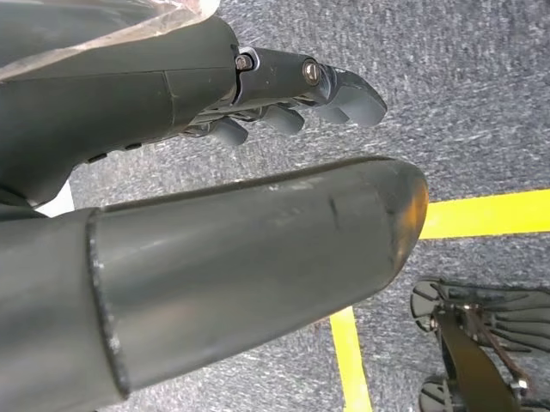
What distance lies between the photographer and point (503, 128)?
1.777 feet

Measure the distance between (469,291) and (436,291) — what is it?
54 millimetres

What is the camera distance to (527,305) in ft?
1.796

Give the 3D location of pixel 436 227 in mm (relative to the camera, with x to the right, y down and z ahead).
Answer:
(280, 38, 629)

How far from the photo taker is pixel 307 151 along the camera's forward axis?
0.777 m

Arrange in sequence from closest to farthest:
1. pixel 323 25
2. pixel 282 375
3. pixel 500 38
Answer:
pixel 500 38, pixel 323 25, pixel 282 375

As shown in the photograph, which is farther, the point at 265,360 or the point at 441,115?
the point at 265,360

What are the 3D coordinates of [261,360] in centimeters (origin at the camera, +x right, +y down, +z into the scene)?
(-3.5, 41.4, 98.9)

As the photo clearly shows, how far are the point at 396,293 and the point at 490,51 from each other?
440mm

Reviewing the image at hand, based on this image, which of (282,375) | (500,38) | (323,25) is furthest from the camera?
(282,375)

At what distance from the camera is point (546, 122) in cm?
50.7

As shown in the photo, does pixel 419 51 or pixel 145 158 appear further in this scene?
pixel 145 158

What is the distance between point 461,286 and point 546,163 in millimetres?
234

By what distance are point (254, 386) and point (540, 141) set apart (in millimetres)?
898

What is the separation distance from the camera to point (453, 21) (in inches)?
22.08

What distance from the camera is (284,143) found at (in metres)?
0.815

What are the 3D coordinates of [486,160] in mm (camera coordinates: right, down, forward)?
(330, -72, 564)

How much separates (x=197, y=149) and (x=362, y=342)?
2.081 feet

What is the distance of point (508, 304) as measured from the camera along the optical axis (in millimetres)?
565

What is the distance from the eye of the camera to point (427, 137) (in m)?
0.614

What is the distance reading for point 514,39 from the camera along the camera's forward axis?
51.5 cm

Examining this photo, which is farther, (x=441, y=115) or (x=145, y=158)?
(x=145, y=158)

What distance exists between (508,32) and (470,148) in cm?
17.1
